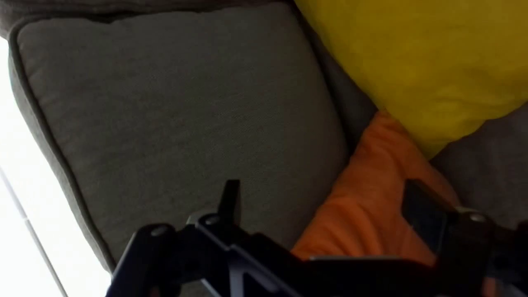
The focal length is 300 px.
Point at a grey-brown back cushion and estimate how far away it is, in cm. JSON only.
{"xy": [185, 103], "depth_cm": 40.7}
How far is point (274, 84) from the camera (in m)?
0.49
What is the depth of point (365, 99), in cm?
58.9
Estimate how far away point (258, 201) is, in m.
0.44
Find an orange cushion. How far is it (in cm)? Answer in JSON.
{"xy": [359, 206], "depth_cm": 41.0}
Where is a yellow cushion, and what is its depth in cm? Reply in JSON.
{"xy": [432, 62], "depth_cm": 44.9}
